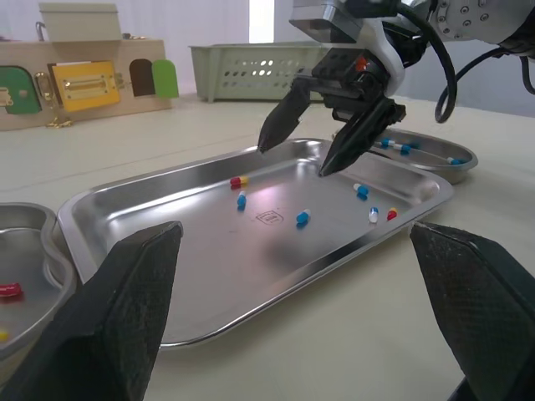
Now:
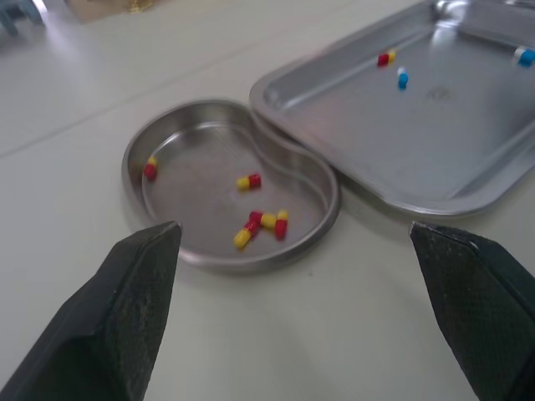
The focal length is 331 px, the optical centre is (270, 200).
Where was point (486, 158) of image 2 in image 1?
[272, 283]
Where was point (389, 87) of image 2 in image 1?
[229, 207]
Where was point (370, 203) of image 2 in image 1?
hidden
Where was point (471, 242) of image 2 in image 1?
on the gripper
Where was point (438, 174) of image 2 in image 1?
[211, 298]
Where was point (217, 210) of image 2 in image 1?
out of view
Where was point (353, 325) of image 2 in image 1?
out of view
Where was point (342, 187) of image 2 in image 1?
hidden
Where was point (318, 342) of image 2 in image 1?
out of view
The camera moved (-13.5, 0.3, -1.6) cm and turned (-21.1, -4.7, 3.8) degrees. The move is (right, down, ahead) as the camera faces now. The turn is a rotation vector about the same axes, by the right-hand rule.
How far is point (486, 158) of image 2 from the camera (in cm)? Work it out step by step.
Match in image 1: (272, 283)
Lens distortion: small
Corrected for the turn = (272, 283) rotated by (21.1, 4.7, -3.8) degrees = (301, 158)
Disparity in x = 301 - 486 = -185 px
Pixels from centre = 301 - 270 = 31 px
Depth = (focal length × move right - pixels from centre × move ahead) / disparity = (331 × (-13.5) - 31 × (-1.6)) / (-185) = (-4468.5 - (-49.6)) / (-185) = -4418.9 / (-185) = 23.9 cm
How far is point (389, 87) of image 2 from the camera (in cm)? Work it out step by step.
Match in image 1: (229, 207)
Lens distortion: small
Corrected for the turn = (229, 207) rotated by (21.1, 4.7, -3.8) degrees = (251, 83)
Disparity in x = 251 - 389 = -138 px
Pixels from centre = 251 - 270 = -19 px
Depth = (focal length × move right - pixels from centre × move ahead) / disparity = (331 × (-13.5) - (-19) × (-1.6)) / (-138) = (-4468.5 - 30.4) / (-138) = -4498.9 / (-138) = 32.6 cm
